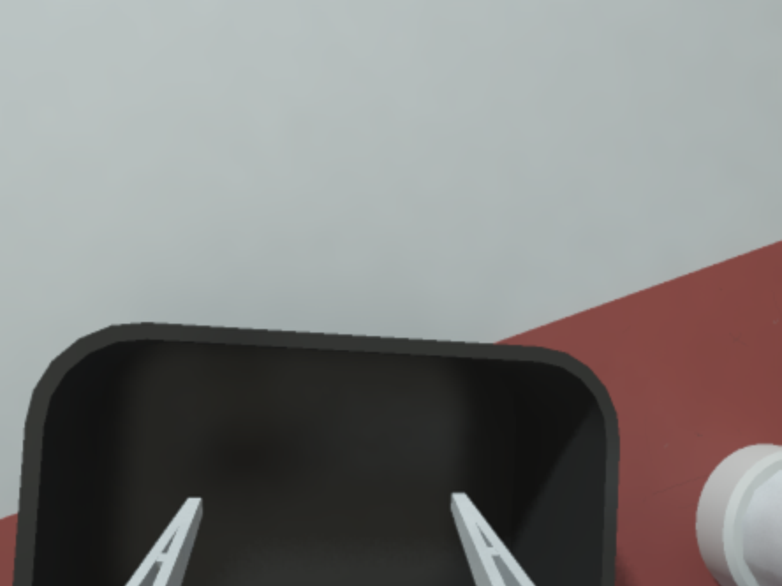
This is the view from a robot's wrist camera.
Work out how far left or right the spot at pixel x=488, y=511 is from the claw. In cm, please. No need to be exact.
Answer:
8 centimeters to the right
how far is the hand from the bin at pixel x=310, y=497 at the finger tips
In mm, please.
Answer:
102 millimeters
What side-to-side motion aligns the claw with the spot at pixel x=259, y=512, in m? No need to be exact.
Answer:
0.03 meters to the left
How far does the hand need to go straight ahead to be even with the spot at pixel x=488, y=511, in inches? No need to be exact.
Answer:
4 inches
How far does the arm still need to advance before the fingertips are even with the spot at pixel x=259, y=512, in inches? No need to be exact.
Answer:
3 inches
